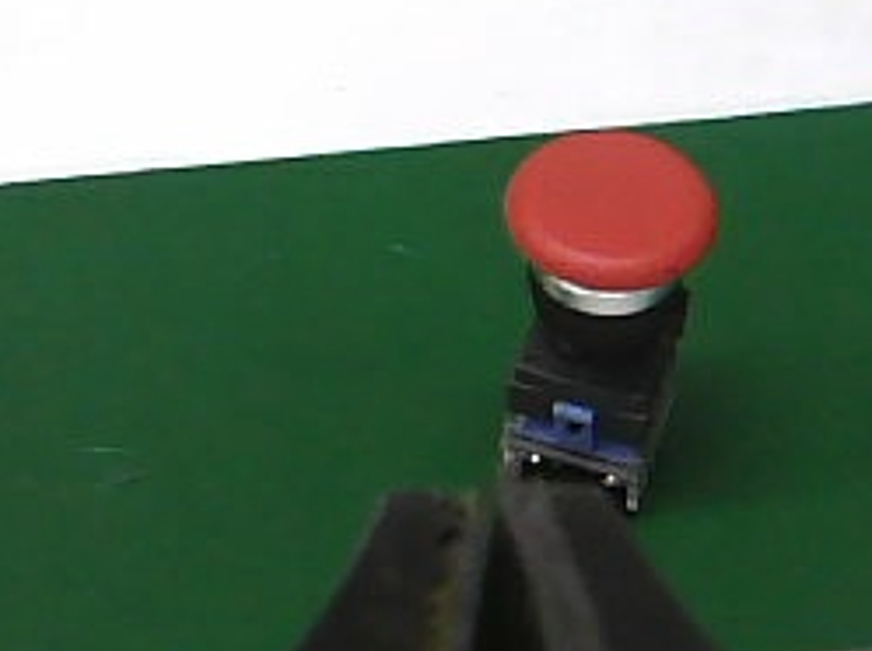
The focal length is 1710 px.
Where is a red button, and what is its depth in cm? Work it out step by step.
Position in the image: (614, 215)
Endpoints: (506, 211), (716, 211)
Span in pixels = 716 − 506 = 210 px
Actual span ≈ 3.7 cm
Depth = focal length × actual span / span in pixels = 1710 × 3.7 / 210 = 30.1 cm
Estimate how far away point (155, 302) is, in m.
0.390
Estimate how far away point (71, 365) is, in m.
0.378
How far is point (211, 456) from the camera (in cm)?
36.2
